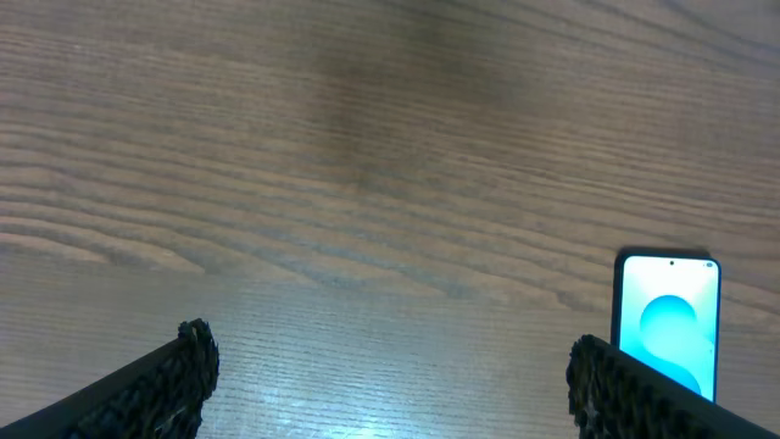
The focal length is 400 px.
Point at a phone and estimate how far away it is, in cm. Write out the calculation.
Pixel: (667, 279)
Edges: (611, 321), (718, 326)
Span in the image = √((718 - 611)² + (326 - 321)²) = 107 px
Actual span ≈ 7.6 cm
Distance from the camera = focal length × actual span / span in the image = 400 × 7.6 / 107 = 28.4 cm
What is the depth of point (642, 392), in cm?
7.4
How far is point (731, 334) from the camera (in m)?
0.29
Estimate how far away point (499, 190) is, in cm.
27.7
